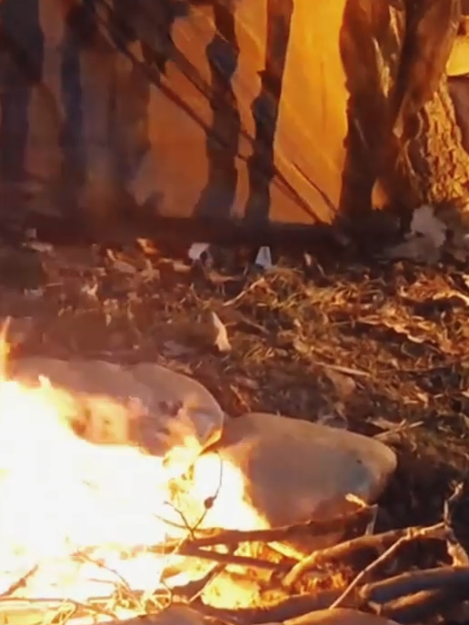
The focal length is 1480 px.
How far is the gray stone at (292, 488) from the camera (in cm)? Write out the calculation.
Opposite edges: (211, 449), (381, 497)
Actual size ~ 33.9 cm
Apparent size = sqrt((381 - 211)**2 + (497 - 449)**2) = 177 px
Distance from the camera = focal length * actual size / apparent size = 1480 * 33.9 / 177 = 283.5 cm
